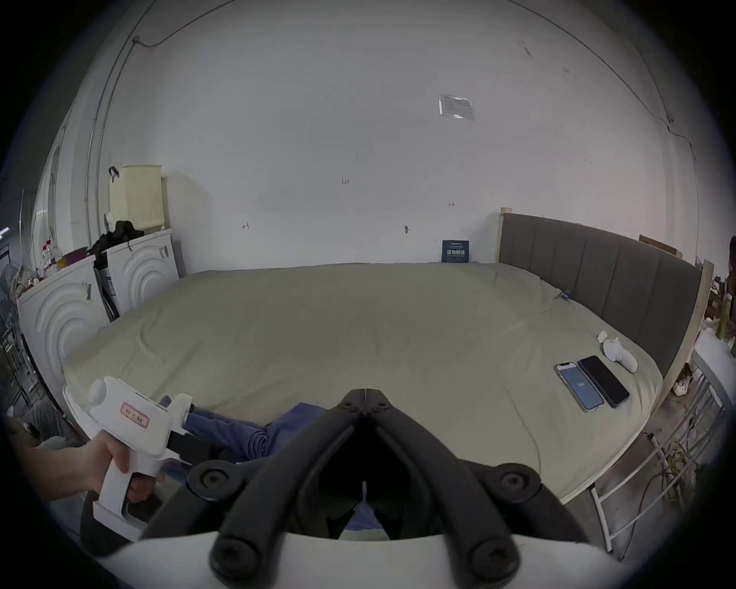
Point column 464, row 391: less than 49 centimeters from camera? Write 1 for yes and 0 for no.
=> 1
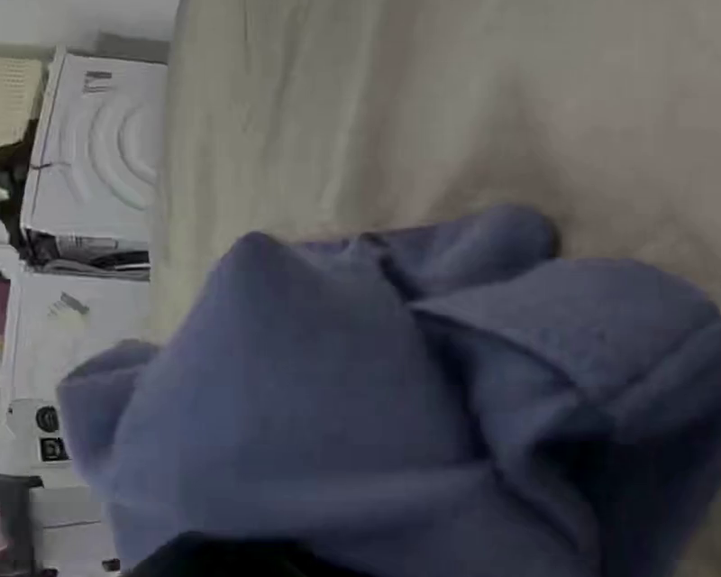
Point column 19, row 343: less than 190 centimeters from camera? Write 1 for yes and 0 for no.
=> 1
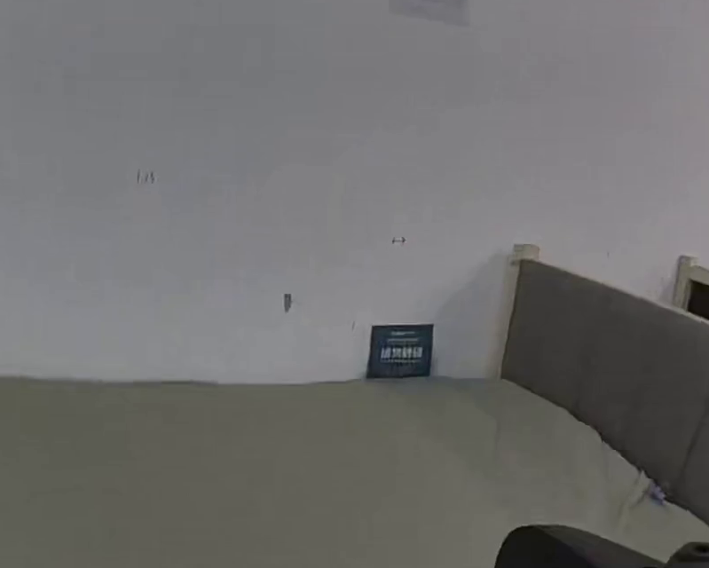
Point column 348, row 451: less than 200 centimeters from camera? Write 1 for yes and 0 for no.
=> 1
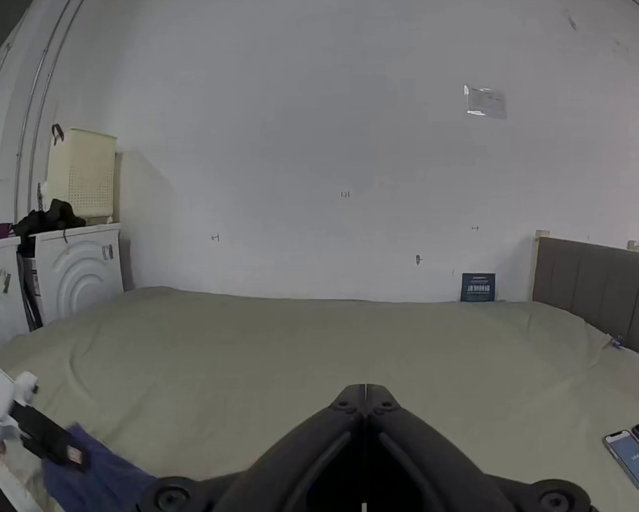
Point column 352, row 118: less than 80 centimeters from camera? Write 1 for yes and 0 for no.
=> 0
